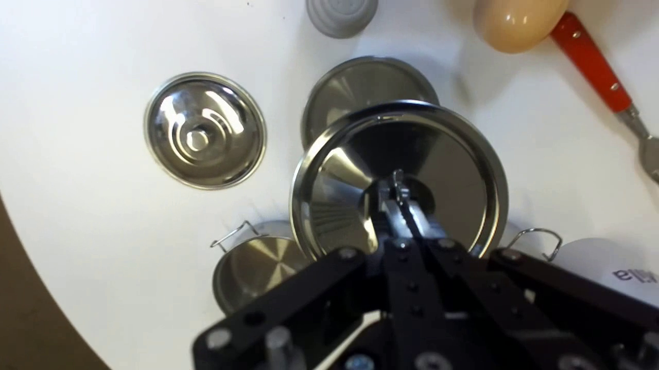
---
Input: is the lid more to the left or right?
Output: left
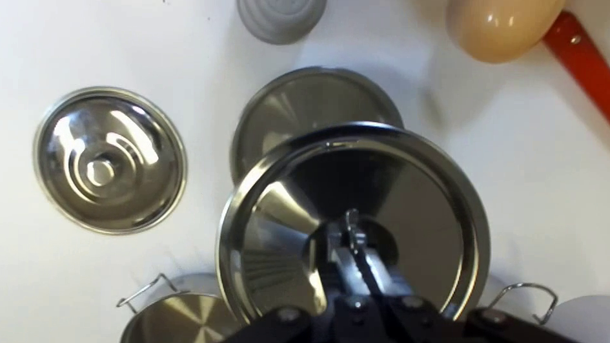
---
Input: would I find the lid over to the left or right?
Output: left
